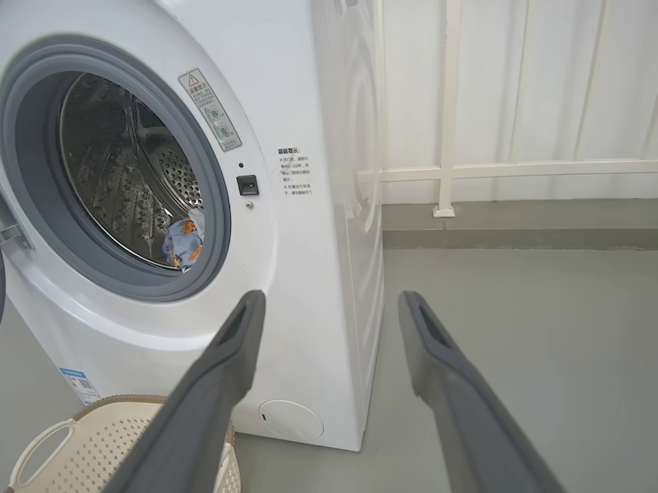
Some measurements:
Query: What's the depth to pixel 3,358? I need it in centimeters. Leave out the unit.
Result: 84.7
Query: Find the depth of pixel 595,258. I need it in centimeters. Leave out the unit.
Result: 94.4
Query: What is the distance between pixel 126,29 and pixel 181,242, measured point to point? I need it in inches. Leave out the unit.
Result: 12.1
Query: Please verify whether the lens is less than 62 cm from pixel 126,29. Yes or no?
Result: yes
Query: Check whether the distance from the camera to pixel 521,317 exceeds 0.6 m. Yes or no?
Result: yes
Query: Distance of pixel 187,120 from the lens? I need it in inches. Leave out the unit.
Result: 13.2
